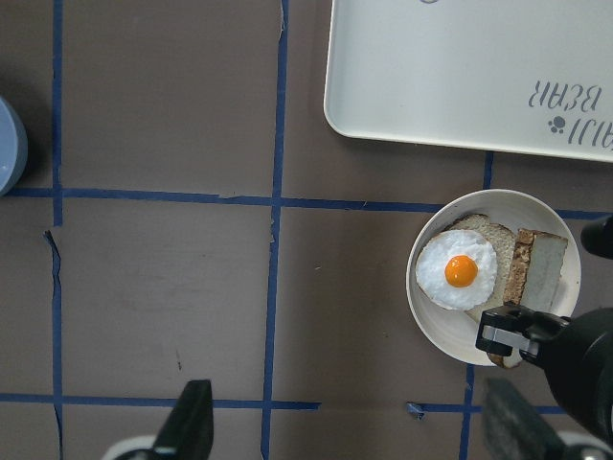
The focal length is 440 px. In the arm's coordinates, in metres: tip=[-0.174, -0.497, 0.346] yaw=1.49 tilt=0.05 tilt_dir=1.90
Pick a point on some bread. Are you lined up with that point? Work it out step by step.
Bread: pixel (496, 234)
Spot straight below the gripper: (306, 255)
Offset right in the picture ≈ 0.213 m
Offset up in the picture ≈ 0.022 m
Picture right, in the arm's axes = (cos(yaw), sin(yaw)) = (cos(1.49), sin(1.49)) = (0.081, 0.997)
Picture up, in the arm's axes = (-sin(yaw), cos(yaw)) = (-0.997, 0.081)
Move = offset right × picture right + offset up × picture up = 0.213 × (0.081, 0.997) + 0.022 × (-0.997, 0.081) = (-0.005, 0.214) m
Target = tip + move = (-0.174, -0.497) + (-0.005, 0.214) = (-0.179, -0.283) m
Length of the move = √((-0.005)² + 0.214²) = 0.214 m
Lined up (within 0.02 m)? 0.214 ≥ 0.02, so no
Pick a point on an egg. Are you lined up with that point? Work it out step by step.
Egg: pixel (456, 268)
Spot straight below the gripper: (306, 255)
Offset right in the picture ≈ 0.162 m
Offset up in the picture ≈ -0.013 m
Picture right, in the arm's axes = (cos(yaw), sin(yaw)) = (cos(1.49), sin(1.49)) = (0.081, 0.997)
Picture up, in the arm's axes = (-sin(yaw), cos(yaw)) = (-0.997, 0.081)
Move = offset right × picture right + offset up × picture up = 0.162 × (0.081, 0.997) + (-0.013) × (-0.997, 0.081) = (0.026, 0.160) m
Target = tip + move = (-0.174, -0.497) + (0.026, 0.160) = (-0.148, -0.337) m
Length of the move = √(0.026² + 0.160²) = 0.162 m
Lined up (within 0.02 m)? 0.162 ≥ 0.02, so no
